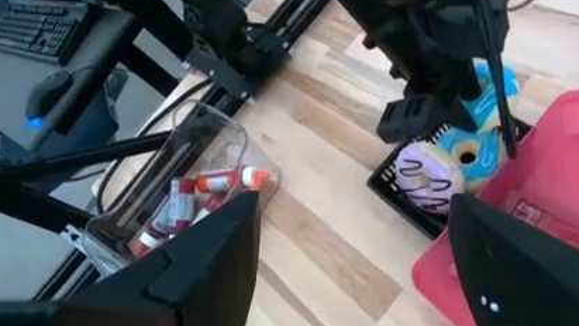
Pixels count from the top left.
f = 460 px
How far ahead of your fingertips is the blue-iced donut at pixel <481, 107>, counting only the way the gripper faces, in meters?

In the pointing direction, the distance still to close between the jaws and the blue-iced donut at pixel <481, 107> is 0.348 meters.

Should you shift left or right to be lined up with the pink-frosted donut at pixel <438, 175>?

In this image, the pink-frosted donut at pixel <438, 175> sits on the gripper's right.

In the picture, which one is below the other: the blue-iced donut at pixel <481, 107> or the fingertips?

In the picture, the fingertips are below the blue-iced donut at pixel <481, 107>.

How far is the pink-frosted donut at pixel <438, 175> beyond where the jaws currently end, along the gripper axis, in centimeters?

Along the tool axis, the pink-frosted donut at pixel <438, 175> sits beyond the tool tip by 33.5 centimeters.

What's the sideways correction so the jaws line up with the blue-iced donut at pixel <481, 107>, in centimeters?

To line the gripper up with the blue-iced donut at pixel <481, 107>, it needs to move 15.8 centimeters right.

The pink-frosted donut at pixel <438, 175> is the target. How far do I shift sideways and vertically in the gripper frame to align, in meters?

The sideways and vertical offset from the gripper's axis to the pink-frosted donut at pixel <438, 175> is 0.119 meters right and 0.151 meters down.

